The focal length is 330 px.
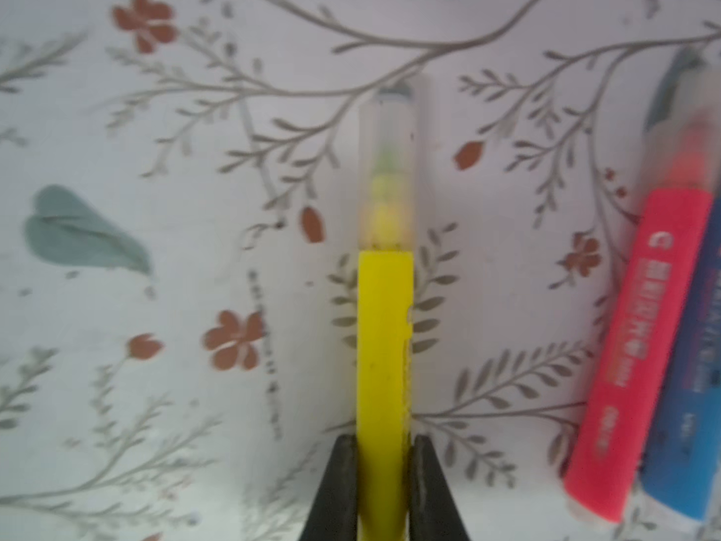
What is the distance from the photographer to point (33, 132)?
0.089m

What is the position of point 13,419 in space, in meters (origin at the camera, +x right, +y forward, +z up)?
(-0.089, 0.093, -0.036)

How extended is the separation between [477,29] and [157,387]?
13.1 centimetres

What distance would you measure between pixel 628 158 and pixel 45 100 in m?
0.165

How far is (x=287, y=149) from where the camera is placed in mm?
93

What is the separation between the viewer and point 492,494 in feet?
0.337

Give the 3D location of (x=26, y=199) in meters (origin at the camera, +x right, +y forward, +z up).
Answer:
(-0.084, 0.090, 0.017)

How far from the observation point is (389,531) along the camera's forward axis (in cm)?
8.1

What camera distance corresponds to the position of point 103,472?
0.096 metres

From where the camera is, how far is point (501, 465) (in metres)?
0.102

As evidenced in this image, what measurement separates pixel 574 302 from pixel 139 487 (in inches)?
5.37

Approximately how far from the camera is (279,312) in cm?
9.6

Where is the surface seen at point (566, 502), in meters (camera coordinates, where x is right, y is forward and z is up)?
(0.068, 0.104, -0.071)

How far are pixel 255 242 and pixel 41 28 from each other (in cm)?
7.1

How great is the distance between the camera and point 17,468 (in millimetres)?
94

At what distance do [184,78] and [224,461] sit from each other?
9.9 cm

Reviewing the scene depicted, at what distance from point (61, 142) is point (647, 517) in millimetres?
207

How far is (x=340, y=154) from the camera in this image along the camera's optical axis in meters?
0.094
